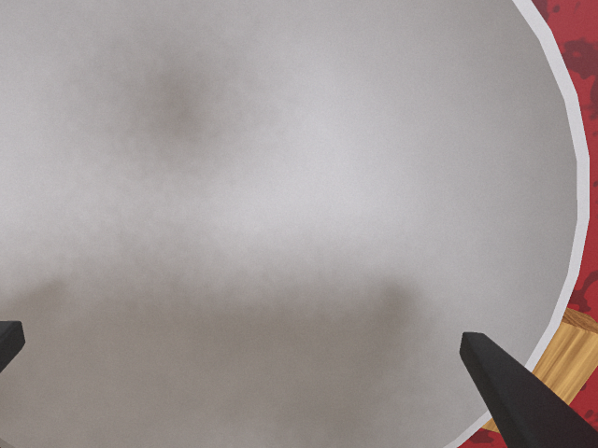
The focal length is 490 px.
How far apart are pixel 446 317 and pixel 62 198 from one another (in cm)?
12.7

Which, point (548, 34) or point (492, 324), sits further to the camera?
point (492, 324)

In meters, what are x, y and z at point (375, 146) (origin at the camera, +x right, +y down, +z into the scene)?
(0.023, -0.024, 0.152)

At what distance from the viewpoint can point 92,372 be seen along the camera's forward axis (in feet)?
0.538

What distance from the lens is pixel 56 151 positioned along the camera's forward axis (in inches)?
5.74

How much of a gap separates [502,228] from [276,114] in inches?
2.92

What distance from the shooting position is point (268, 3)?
0.423ft

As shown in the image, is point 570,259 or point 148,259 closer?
point 570,259

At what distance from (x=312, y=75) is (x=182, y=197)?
0.055 m

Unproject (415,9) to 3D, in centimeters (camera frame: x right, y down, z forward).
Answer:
(2.8, -5.2, 12.0)

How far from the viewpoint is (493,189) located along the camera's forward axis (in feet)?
0.458

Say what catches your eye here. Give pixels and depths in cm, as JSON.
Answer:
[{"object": "bowl", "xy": [278, 217], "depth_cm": 16.0}]

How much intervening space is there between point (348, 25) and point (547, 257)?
3.23 inches

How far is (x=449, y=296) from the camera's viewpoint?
0.157 meters

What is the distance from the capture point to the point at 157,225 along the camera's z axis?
160 mm

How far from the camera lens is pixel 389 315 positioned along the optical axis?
0.168 m

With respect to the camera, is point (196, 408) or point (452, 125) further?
point (196, 408)

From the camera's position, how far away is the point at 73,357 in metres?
0.162
